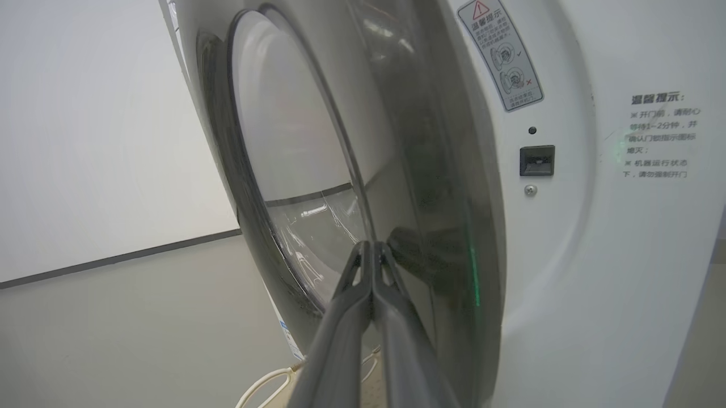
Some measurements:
Q: What's the z-distance of the spot at pixel <566, 152> from the camera (centimetres)?
A: 16.0
Q: Can you tell me whether the spot at pixel <649, 194> or the spot at pixel <526, 61> is closer to the camera?
A: spot at pixel <649, 194>
Q: Is distance camera to the spot at pixel <571, 392> smaller than 42 cm?
A: Yes
Q: What's the camera's distance to the spot at pixel <624, 140> (centimetres)?
A: 13.4
Q: How far is the spot at pixel <662, 206> from where the picture was taken (centimetres)?
A: 13.3
